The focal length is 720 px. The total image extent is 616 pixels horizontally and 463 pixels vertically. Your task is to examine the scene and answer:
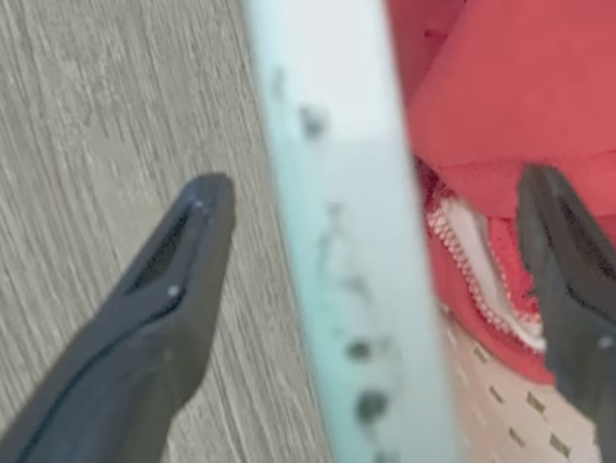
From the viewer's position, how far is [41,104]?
0.745 feet

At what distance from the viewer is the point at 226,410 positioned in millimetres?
270

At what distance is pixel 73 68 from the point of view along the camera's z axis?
0.22 m

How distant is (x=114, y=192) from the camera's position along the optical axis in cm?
24.0

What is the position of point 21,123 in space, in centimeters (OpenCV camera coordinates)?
(-8.7, -3.4, 22.8)

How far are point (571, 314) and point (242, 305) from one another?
180mm

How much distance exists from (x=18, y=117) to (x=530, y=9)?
0.16m

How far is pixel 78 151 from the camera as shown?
0.768ft

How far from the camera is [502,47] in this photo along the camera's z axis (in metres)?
0.15

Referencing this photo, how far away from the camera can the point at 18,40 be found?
219 mm

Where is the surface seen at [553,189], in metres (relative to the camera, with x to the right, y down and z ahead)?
(0.033, -0.005, 0.093)

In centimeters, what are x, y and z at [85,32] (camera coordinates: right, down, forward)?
(-6.8, -6.1, 22.0)

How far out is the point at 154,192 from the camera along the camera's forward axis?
24.0 centimetres

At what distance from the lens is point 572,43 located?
148 millimetres
